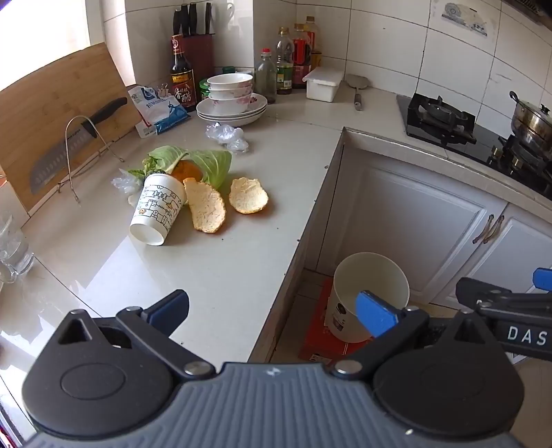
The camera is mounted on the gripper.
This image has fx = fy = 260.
Which one is closer up, the surface at x=488, y=153 or the surface at x=52, y=255? the surface at x=52, y=255
Point to a paper cup. x=157, y=210
Distance from camera: which is greater, the surface at x=143, y=222 or the stacked bowls? the stacked bowls
Compare the depth of the surface at x=209, y=257 and the surface at x=316, y=27; which is closer to the camera? the surface at x=209, y=257
